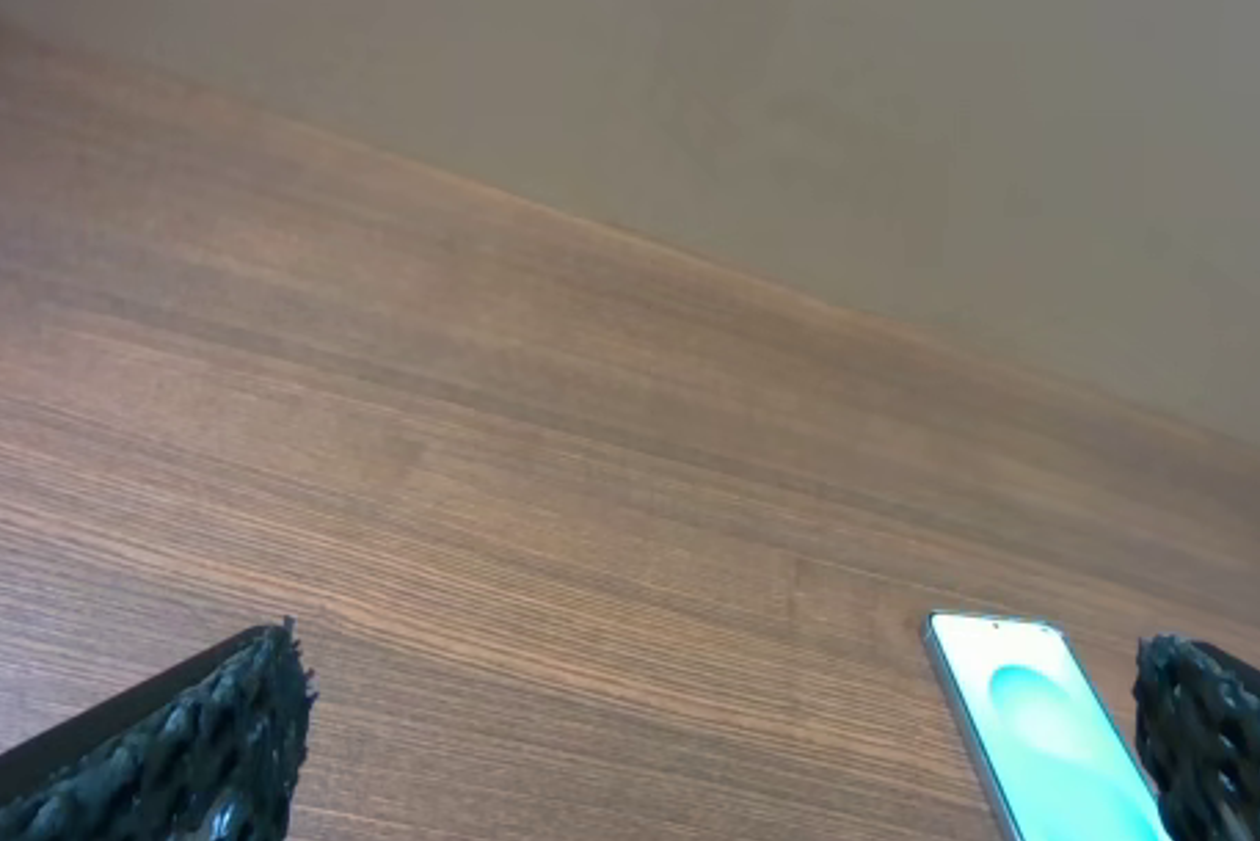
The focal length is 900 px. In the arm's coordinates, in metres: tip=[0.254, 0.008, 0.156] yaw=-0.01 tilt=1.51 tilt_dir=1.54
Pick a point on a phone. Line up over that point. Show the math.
Phone: at (1060, 776)
Going straight down, the gripper lands: below the picture
Gap right in the picture ≈ 0.182 m
Gap up in the picture ≈ 0.142 m
Picture right, in the arm's axes = (cos(yaw), sin(yaw)) = (cos(-0.01), sin(-0.01)) = (1.000, -0.010)
Picture up, in the arm's axes = (-sin(yaw), cos(yaw)) = (0.010, 1.000)
Move = gap right × picture right + gap up × picture up = 0.182 × (1.000, -0.010) + 0.142 × (0.010, 1.000) = (0.183, 0.140) m
Goal = tip + move = (0.254, 0.008) + (0.183, 0.140) = (0.437, 0.148) m
Distance to move = √(0.183² + 0.140²) = 0.230 m
Lined up to begin with (within 0.02 m)? 0.230 ≥ 0.02, so no
